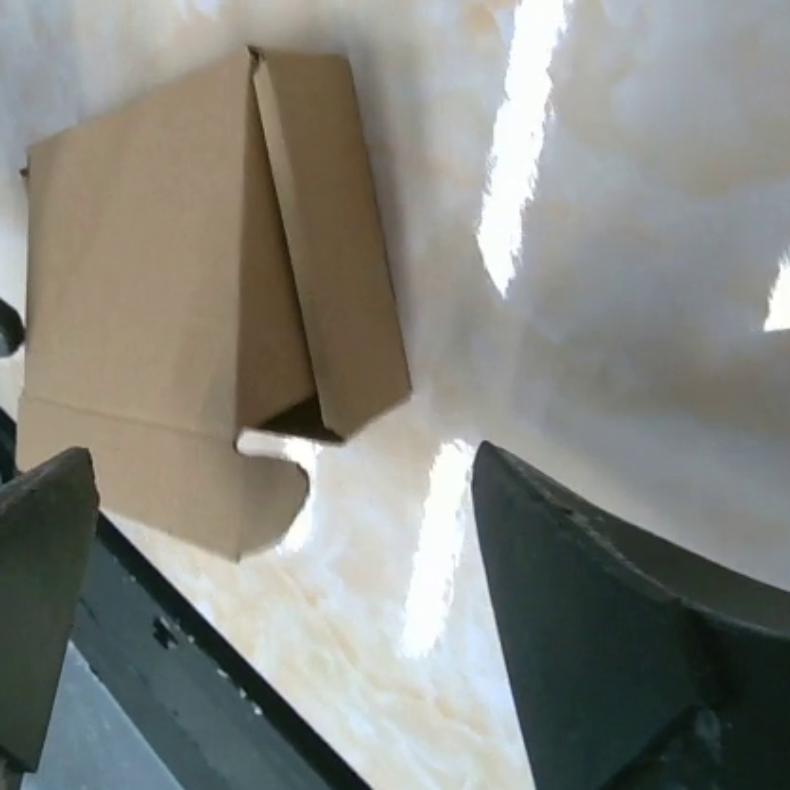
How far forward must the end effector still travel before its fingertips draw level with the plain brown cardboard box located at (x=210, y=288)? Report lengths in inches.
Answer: Around 1.5 in
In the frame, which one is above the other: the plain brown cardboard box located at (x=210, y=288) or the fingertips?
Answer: The plain brown cardboard box located at (x=210, y=288)
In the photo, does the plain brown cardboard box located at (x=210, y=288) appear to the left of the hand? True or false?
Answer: True
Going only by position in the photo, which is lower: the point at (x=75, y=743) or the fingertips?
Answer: The point at (x=75, y=743)
